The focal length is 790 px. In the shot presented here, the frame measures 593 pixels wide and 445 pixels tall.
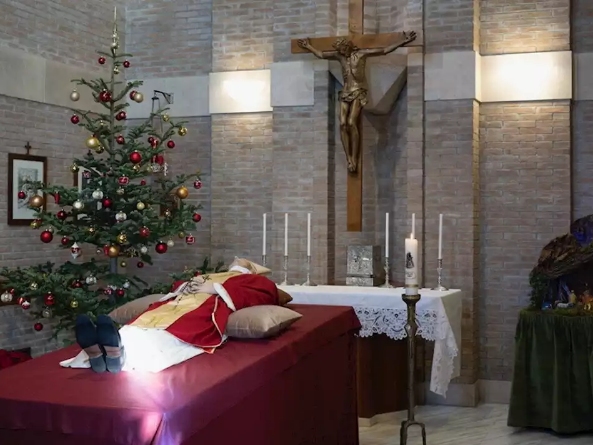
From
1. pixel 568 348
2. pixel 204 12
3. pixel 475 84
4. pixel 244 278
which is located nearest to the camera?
pixel 244 278

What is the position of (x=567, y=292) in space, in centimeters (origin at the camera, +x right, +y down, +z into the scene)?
(234, 60, 673)

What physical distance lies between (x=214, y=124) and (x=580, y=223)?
381cm

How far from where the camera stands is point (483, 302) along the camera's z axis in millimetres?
7397

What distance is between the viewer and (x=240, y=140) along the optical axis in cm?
823

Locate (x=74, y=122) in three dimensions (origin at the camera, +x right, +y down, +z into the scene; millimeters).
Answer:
(-1907, -861, 6888)

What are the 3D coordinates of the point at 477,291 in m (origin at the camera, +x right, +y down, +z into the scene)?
(1.70, 0.65, 7.34)

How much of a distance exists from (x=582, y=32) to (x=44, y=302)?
18.1ft

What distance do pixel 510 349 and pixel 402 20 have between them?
3.26 meters

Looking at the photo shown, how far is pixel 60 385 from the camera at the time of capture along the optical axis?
320 cm

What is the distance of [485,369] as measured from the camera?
7.40 meters

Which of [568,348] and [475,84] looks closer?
[568,348]

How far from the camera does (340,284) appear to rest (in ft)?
25.0

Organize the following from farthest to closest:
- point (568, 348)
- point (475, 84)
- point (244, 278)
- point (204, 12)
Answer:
point (204, 12), point (475, 84), point (568, 348), point (244, 278)

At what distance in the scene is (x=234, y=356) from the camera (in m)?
3.77

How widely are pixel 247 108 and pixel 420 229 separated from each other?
2.24 meters

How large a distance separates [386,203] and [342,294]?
1.64 m

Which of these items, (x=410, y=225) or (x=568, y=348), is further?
(x=410, y=225)

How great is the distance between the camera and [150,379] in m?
3.29

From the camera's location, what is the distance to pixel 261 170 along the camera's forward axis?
816 cm

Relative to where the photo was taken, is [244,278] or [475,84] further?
[475,84]

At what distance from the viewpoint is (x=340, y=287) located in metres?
6.86

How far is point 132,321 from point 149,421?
140cm
